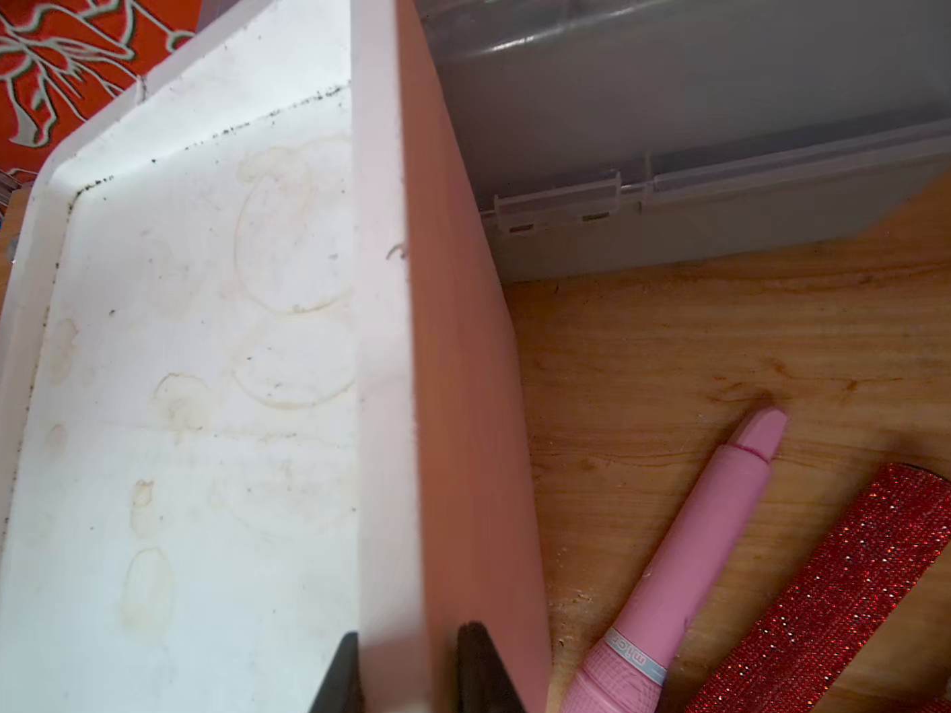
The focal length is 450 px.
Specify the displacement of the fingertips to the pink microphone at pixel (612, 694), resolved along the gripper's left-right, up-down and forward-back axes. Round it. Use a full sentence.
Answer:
Reaching the pink microphone at pixel (612, 694) means the fingers travel 11 centimeters to the right, 18 centimeters down and 10 centimeters forward.
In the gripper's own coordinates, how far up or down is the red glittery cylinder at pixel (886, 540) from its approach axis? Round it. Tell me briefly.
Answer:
Move 9 centimeters down.
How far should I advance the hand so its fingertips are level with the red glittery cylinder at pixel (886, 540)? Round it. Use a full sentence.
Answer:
Depth-wise, along the approach, the red glittery cylinder at pixel (886, 540) lies in front of the fingers by 13 centimeters.
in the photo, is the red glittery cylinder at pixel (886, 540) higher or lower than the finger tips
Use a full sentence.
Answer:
The red glittery cylinder at pixel (886, 540) is higher in the photo.
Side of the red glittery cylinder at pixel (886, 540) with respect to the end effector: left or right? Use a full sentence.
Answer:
The red glittery cylinder at pixel (886, 540) is positioned to the gripper's right.
